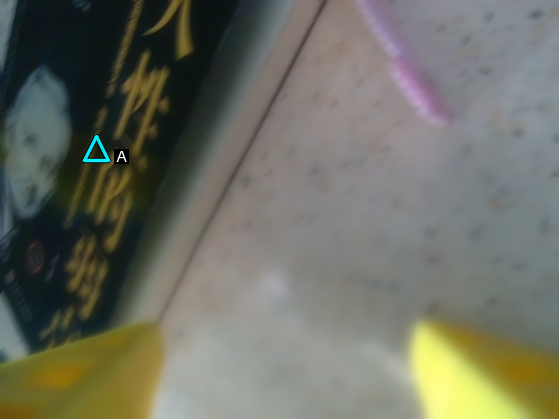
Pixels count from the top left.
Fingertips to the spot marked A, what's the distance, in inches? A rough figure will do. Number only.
4

